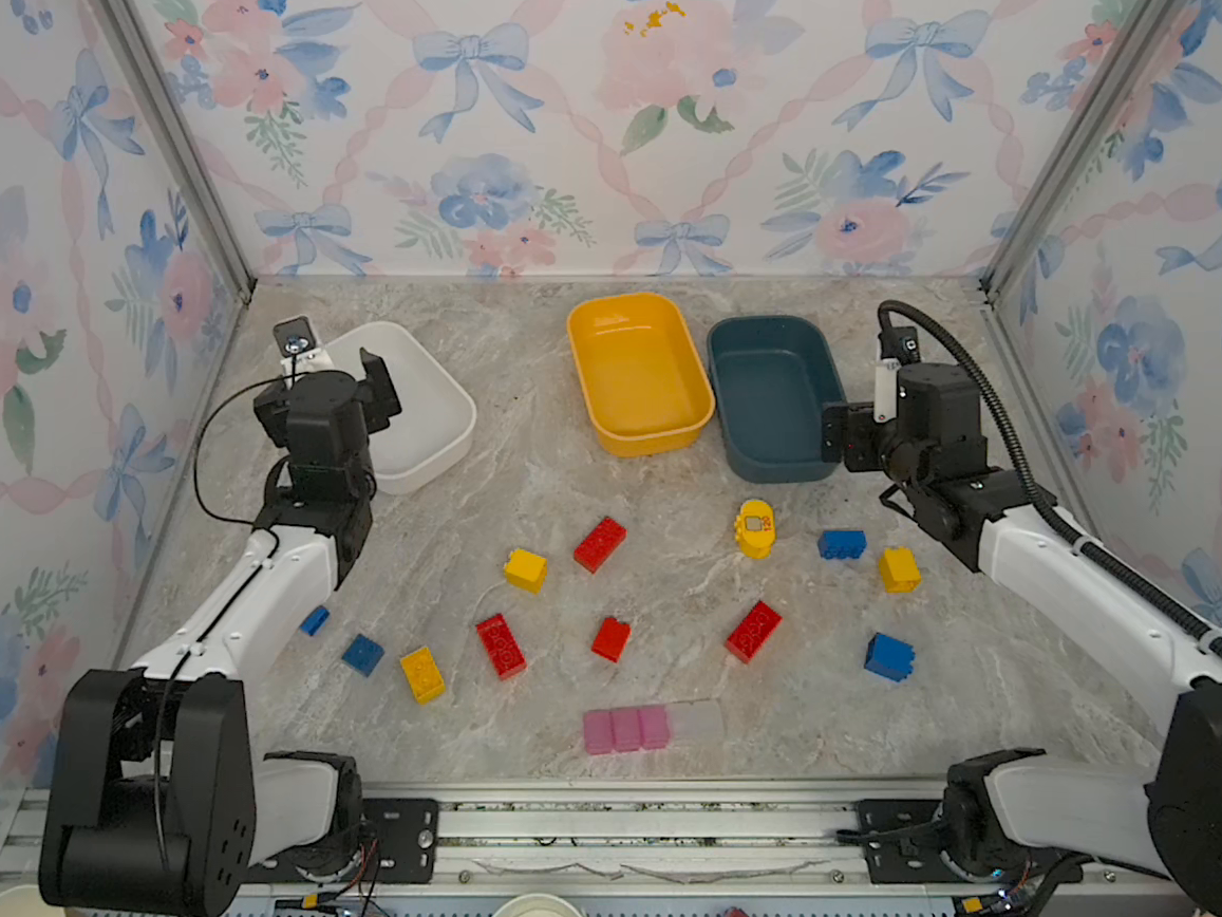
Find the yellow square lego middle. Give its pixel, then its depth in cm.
(524, 569), 90.9 cm
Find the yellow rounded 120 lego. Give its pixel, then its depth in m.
(756, 518), 0.945 m
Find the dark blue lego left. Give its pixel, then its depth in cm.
(363, 654), 85.8 cm
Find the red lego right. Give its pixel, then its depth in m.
(760, 618), 0.880 m
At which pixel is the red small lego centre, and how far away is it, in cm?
(613, 635), 88.1 cm
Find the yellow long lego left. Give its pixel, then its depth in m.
(420, 663), 0.848 m
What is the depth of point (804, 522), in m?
0.98
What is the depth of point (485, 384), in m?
1.11
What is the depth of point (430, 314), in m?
1.19
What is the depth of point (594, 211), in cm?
117.0
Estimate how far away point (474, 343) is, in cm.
115.7
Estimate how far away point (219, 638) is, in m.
0.48
